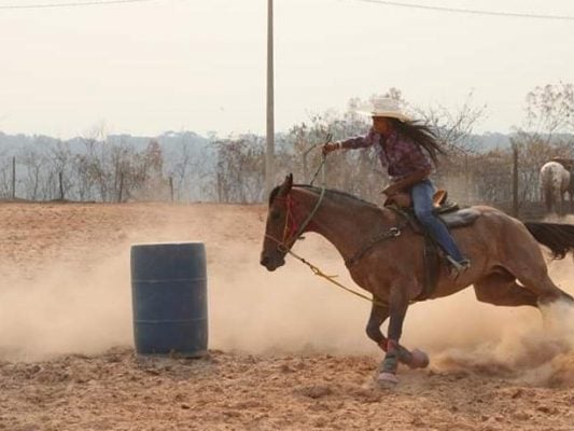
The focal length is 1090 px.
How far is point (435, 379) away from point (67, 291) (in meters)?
7.12

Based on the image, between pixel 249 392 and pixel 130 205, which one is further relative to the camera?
pixel 130 205

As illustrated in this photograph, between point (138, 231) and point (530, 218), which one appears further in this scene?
point (530, 218)

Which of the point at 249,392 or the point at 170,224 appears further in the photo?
the point at 170,224

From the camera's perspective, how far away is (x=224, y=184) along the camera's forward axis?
114 feet

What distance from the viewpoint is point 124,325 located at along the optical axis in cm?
1223

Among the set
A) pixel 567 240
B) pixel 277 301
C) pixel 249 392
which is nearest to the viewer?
pixel 249 392

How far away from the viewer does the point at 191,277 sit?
1029cm

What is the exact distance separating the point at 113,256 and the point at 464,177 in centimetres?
1328

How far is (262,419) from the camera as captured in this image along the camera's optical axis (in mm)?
7542

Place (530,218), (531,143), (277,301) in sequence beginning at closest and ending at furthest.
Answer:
(277,301), (530,218), (531,143)

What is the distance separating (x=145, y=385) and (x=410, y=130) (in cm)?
314

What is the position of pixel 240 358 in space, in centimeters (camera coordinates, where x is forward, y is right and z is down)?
(1035, -44, 136)

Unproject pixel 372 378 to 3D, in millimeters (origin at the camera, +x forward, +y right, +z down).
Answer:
(9061, 710, 1362)

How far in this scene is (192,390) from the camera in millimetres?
8731

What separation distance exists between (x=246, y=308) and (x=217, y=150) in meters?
22.7

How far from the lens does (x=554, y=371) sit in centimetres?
904

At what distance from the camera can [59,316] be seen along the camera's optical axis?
1291 centimetres

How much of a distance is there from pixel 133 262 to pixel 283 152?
2333cm

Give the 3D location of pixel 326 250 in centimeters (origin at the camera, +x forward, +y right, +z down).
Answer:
(1909, 70, 62)

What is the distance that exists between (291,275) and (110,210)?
11.4 m

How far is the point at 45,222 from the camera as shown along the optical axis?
74.2 ft

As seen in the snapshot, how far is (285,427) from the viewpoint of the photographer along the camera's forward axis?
7.34 metres
